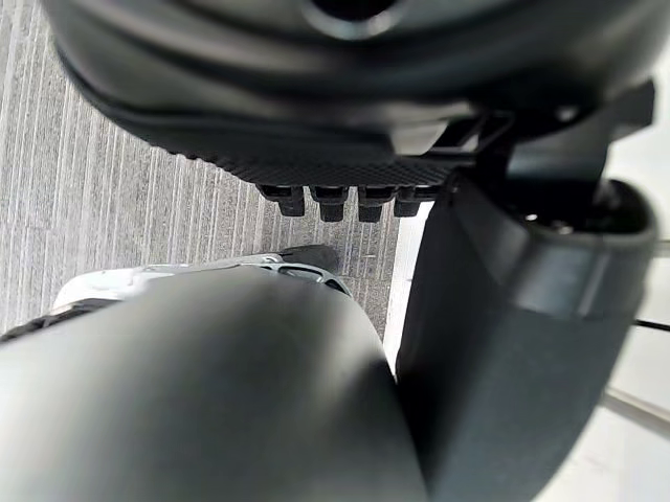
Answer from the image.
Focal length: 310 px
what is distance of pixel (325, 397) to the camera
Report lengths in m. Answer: 0.07 m.
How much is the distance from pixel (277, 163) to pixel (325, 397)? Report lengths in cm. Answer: 5 cm.
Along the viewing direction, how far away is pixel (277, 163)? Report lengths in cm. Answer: 7 cm.
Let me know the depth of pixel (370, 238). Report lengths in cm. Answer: 64 cm.
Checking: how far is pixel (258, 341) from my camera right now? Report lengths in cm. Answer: 8 cm.
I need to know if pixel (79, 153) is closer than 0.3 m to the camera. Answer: Nope.
